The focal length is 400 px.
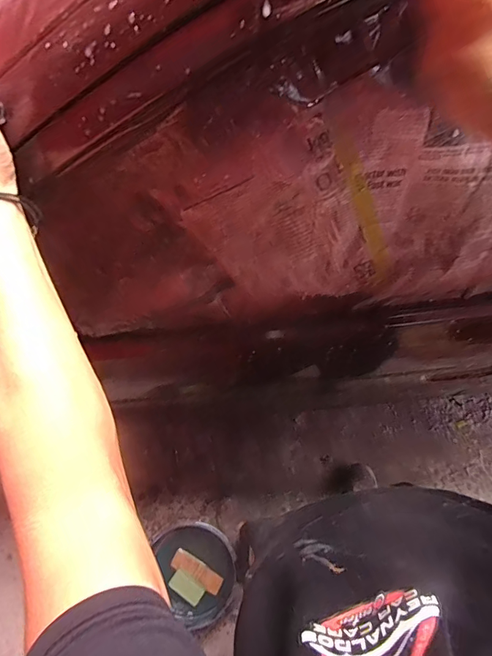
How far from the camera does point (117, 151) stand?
34.0 centimetres

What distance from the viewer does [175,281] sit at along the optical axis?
46.6 centimetres

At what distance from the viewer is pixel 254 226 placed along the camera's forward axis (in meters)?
0.408

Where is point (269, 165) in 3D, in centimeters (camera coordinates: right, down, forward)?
(2.1, -14.4, 35.1)

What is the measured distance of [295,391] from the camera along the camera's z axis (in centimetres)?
138.0

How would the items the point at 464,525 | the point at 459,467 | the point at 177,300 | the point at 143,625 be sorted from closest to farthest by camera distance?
the point at 143,625, the point at 464,525, the point at 177,300, the point at 459,467

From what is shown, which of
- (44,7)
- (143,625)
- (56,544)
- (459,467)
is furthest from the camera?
(459,467)

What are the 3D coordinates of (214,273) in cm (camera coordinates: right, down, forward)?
(-3.7, -6.3, 46.0)

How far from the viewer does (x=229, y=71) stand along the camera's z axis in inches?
11.62

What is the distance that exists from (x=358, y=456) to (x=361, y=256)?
3.362 ft

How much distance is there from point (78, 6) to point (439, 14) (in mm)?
243

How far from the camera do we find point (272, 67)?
295 millimetres

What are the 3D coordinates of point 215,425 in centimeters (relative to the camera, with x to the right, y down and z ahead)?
(-10.6, 34.2, 138.6)

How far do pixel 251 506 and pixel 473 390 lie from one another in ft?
2.896

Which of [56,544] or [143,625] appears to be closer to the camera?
[143,625]

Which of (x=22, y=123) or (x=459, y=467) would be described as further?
(x=459, y=467)

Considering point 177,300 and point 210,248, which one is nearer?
point 210,248

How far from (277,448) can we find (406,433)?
45.0 centimetres

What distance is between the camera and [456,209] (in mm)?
404

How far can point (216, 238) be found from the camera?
16.37 inches

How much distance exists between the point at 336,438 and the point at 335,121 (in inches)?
46.00

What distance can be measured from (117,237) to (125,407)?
39.48 inches

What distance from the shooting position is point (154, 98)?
0.303 metres
